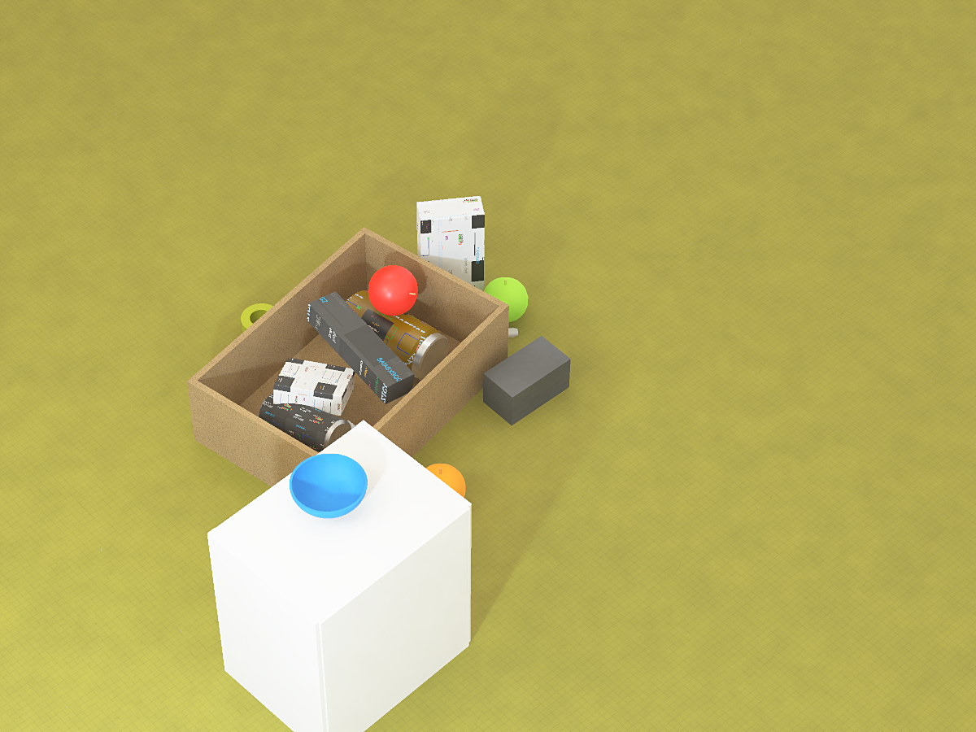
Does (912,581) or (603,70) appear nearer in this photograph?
(912,581)

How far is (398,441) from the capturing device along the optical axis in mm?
3047

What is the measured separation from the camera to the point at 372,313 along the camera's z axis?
3184 mm

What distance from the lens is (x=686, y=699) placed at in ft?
9.309

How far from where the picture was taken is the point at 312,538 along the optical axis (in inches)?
104.45

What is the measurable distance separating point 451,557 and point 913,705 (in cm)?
62.3

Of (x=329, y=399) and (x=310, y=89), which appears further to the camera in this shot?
(x=310, y=89)

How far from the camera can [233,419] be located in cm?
302.0

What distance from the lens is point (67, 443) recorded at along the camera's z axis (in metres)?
3.116

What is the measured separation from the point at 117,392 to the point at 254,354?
21.2cm

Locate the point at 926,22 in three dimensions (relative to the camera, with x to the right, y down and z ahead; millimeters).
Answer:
(736, -576, 3771)

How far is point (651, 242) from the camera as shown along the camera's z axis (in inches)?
133.91

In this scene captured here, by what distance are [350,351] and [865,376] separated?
0.743 metres

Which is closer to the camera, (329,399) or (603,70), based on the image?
(329,399)

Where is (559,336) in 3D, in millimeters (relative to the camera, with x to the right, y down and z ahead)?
(105, -43, 3266)

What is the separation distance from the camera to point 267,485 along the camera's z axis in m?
3.069

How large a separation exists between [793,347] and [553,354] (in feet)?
1.191
